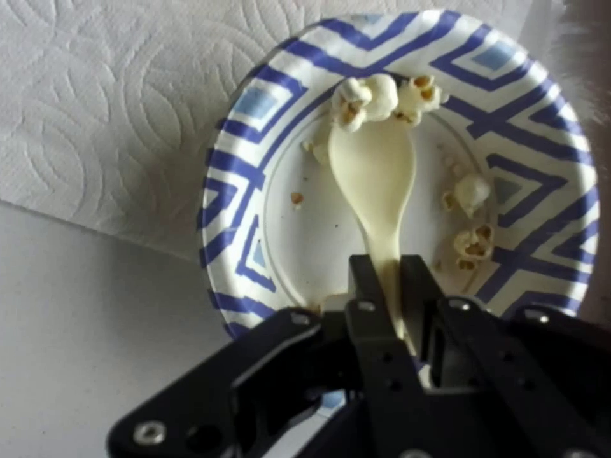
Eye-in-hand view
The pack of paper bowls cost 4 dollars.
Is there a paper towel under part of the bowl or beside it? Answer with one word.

Yes

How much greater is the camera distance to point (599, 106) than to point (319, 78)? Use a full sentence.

Point (599, 106) is more remote from the camera than point (319, 78) by 6.6 cm.

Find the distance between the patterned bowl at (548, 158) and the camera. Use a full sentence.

Looking through the camera, the patterned bowl at (548, 158) is about 18.4 cm away.

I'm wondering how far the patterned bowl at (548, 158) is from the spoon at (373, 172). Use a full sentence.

A straight line from the spoon at (373, 172) to the patterned bowl at (548, 158) would be 7.0 cm long.

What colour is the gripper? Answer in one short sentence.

The gripper is black.

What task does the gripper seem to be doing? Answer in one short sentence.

It seems to be scooping up popcorn with a spoon.

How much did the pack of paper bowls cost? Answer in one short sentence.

The pack of paper bowls cost 4 dollars.

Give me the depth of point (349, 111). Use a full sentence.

Point (349, 111) has a depth from the camera of 16.9 cm.

